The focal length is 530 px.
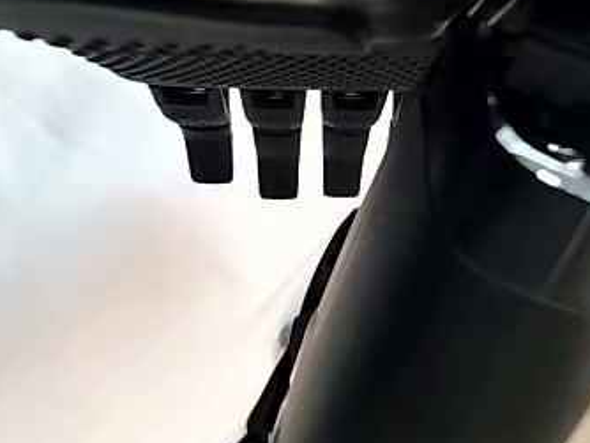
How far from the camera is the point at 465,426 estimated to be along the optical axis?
2.51 inches

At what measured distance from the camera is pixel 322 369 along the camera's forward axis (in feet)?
0.24

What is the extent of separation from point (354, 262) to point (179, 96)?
83 millimetres

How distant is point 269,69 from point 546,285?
5.4cm

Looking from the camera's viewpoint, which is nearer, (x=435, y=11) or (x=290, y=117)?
(x=435, y=11)

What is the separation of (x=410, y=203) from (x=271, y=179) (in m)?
0.12

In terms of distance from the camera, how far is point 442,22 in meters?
0.06

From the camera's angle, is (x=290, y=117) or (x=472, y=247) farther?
(x=290, y=117)

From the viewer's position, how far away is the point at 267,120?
0.488 ft

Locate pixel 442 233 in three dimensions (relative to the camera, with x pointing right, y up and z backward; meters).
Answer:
(0.016, -0.001, -0.057)

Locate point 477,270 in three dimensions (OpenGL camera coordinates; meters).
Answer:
(0.019, -0.005, -0.056)

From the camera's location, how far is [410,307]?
0.06m

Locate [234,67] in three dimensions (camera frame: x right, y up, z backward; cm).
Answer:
(-0.9, 2.4, -8.3)

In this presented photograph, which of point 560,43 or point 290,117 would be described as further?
point 290,117

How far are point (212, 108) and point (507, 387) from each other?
0.352ft

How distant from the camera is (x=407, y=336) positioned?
6.2 centimetres

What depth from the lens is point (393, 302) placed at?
63mm

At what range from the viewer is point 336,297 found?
7.3 cm

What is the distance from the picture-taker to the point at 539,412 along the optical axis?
61 mm
